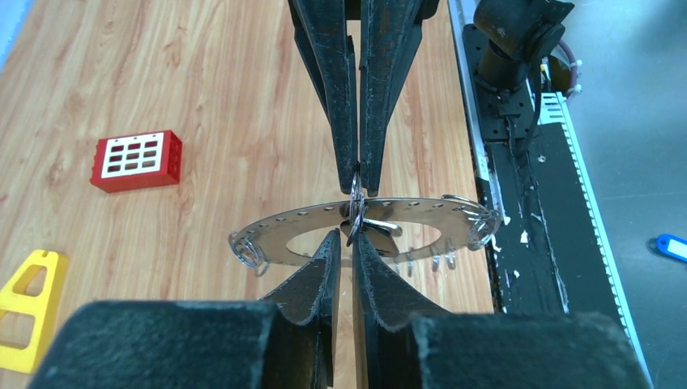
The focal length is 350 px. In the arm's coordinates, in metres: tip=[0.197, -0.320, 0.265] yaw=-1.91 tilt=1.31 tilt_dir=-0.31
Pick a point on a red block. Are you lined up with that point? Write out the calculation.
Red block: at (137, 164)
Spot straight below the gripper: (346, 238)
Gap right in the picture ≈ -0.282 m
Gap up in the picture ≈ 0.166 m
Picture right, in the arm's axes = (cos(yaw), sin(yaw)) = (cos(-1.91), sin(-1.91)) = (-0.333, -0.943)
Picture up, in the arm's axes = (-sin(yaw), cos(yaw)) = (0.943, -0.333)
Move = gap right * picture right + gap up * picture up = -0.282 * (-0.333, -0.943) + 0.166 * (0.943, -0.333) = (0.250, 0.211) m
Goal = tip + move = (0.197, -0.320) + (0.250, 0.211) = (0.447, -0.109) m
Length of the move = sqrt(0.250^2 + 0.211^2) = 0.327 m
Lined up (within 0.02 m)? 0.327 >= 0.02, so no
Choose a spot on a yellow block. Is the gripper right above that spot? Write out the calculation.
Yellow block: at (20, 360)
Spot straight below the gripper: (346, 238)
Gap right in the picture ≈ -0.367 m
Gap up in the picture ≈ -0.055 m
Picture right, in the arm's axes = (cos(yaw), sin(yaw)) = (cos(-1.91), sin(-1.91)) = (-0.333, -0.943)
Picture up, in the arm's axes = (-sin(yaw), cos(yaw)) = (0.943, -0.333)
Move = gap right * picture right + gap up * picture up = -0.367 * (-0.333, -0.943) + (-0.055) * (0.943, -0.333) = (0.070, 0.364) m
Goal = tip + move = (0.197, -0.320) + (0.070, 0.364) = (0.267, 0.044) m
Length of the move = sqrt(0.070^2 + 0.364^2) = 0.371 m
Lined up (within 0.02 m)? 0.371 >= 0.02, so no
